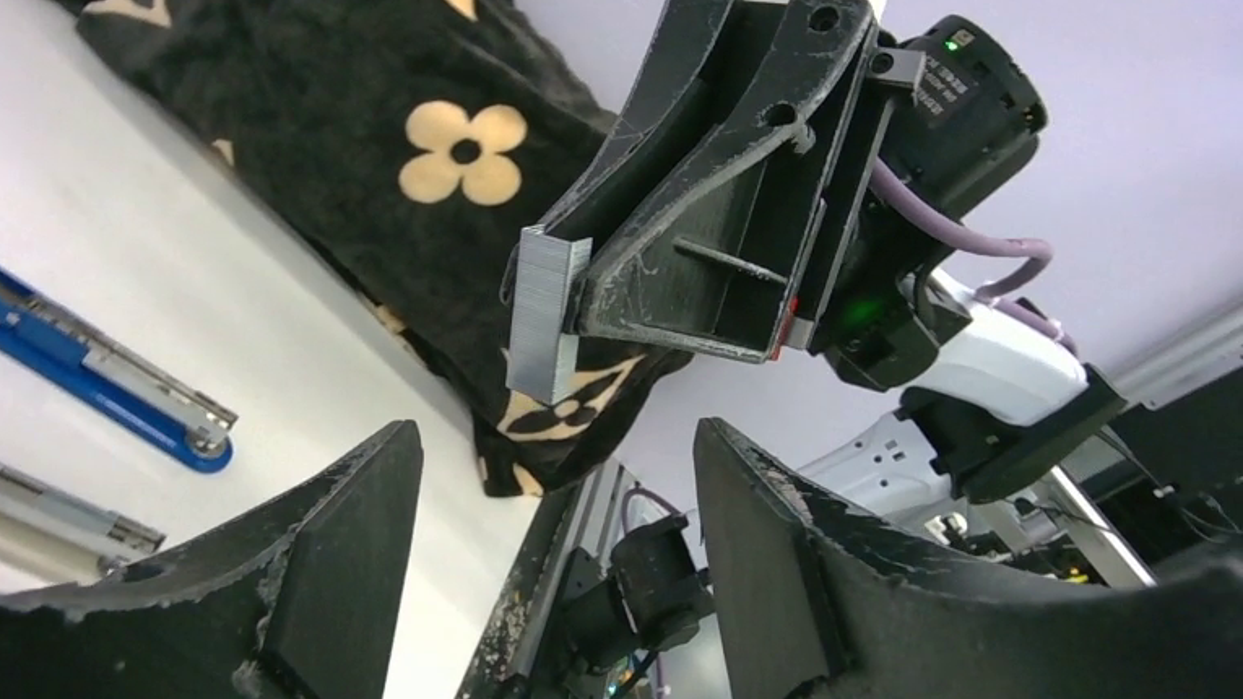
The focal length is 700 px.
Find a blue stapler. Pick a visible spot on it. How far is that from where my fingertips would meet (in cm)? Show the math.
Where the fingertips would meet: at (556, 431), depth: about 14.9 cm
Blue stapler: at (44, 337), depth: about 41.1 cm
Ahead = object depth - fingertip depth = 41.1 - 14.9 = 26.2 cm
Right of the fingertips: about -30.6 cm
Down from the fingertips: about -2.2 cm
Total distance = sqrt(ahead^2 + right^2 + down^2) = sqrt(26.2^2 + (-30.6)^2 + (-2.2)^2) = 40.3 cm
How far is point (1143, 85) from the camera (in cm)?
66.6
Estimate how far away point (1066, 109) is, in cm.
68.5
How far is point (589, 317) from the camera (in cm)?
13.7
